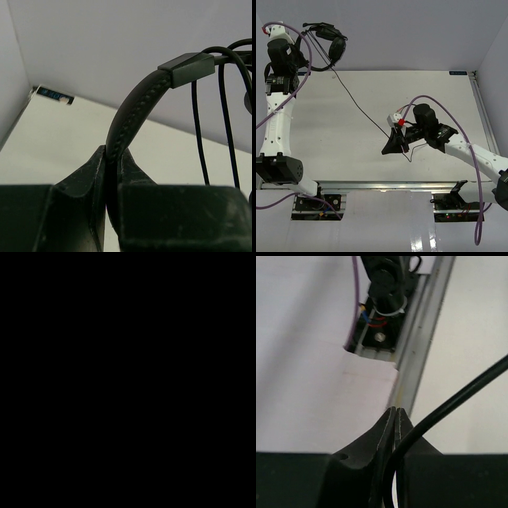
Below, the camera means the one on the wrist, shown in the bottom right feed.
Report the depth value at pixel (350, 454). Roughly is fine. 8 cm
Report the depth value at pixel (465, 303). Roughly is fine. 46 cm
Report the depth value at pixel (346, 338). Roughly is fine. 49 cm
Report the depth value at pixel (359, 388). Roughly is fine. 43 cm
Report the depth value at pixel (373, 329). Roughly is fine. 47 cm
